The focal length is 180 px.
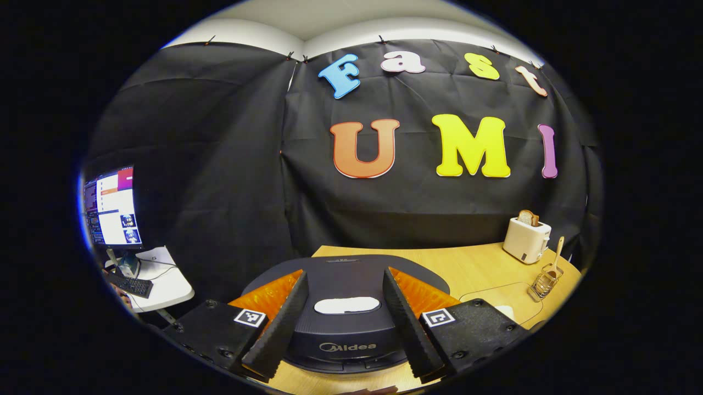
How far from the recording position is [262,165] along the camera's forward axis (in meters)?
0.78

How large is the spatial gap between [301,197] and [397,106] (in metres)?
0.74

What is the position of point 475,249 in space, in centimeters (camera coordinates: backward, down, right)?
(-54.5, 23.2, 50.3)

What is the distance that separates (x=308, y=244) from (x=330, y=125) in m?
0.75

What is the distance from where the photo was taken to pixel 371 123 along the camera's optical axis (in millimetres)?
783

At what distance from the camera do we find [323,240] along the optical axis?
0.91 m

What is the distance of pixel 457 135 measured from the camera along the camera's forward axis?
2.047 ft

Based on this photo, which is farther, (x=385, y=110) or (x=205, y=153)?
(x=385, y=110)

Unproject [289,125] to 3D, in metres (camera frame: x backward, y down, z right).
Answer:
(-0.880, -0.486, -0.353)

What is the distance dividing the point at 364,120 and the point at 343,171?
1.045 feet

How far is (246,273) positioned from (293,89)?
1.24 meters

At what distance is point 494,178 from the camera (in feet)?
1.90

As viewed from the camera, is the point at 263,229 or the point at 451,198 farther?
the point at 263,229

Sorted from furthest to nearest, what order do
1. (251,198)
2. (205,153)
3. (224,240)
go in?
(251,198), (224,240), (205,153)

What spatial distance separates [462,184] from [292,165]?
0.85 meters

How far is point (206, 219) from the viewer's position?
1.728 feet

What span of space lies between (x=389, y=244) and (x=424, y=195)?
12.33 inches

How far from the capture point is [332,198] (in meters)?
0.84

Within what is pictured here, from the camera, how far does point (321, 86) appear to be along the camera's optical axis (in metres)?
0.86

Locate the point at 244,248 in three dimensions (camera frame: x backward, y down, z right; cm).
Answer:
(-67.5, 26.0, -49.8)

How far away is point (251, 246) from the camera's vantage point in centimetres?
71.1

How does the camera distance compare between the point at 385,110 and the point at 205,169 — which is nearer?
the point at 205,169

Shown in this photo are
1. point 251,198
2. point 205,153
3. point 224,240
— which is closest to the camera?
point 205,153
